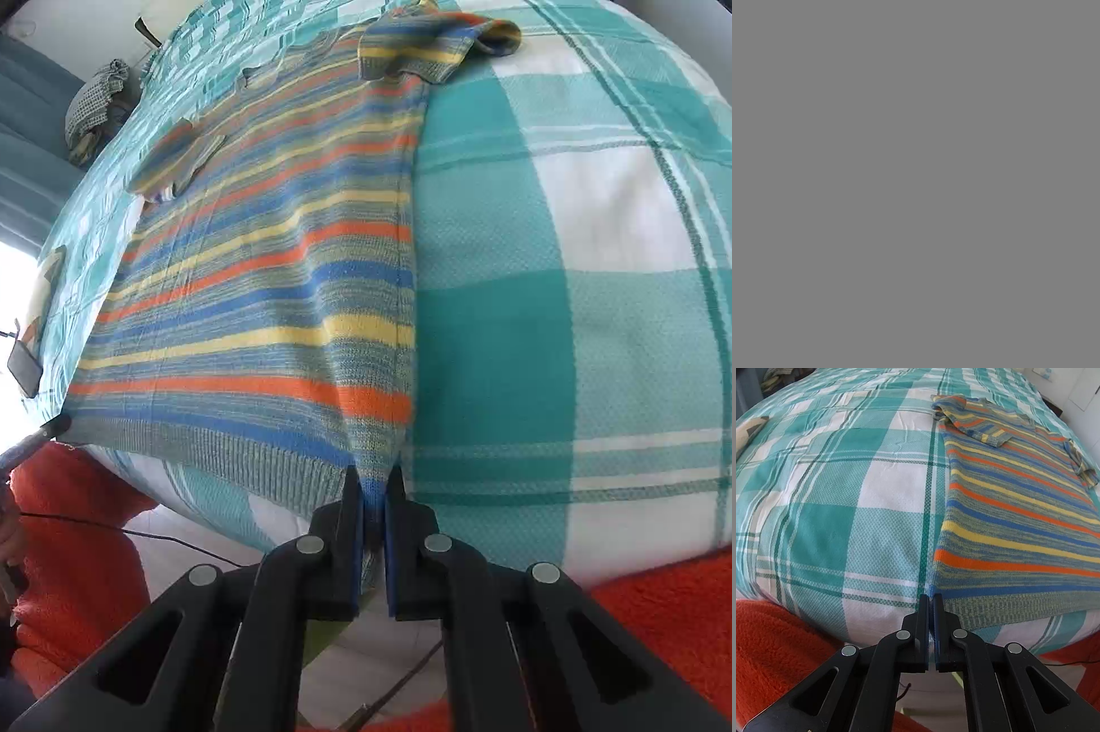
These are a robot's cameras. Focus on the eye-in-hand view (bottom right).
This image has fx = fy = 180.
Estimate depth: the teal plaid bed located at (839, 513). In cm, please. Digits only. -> 17.9
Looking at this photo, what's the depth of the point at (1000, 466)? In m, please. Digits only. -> 0.225
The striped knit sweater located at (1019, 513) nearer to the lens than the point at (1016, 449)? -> yes
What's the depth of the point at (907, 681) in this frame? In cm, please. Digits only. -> 49.1
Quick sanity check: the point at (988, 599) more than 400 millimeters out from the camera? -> no
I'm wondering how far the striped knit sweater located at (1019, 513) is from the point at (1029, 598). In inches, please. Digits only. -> 4.2
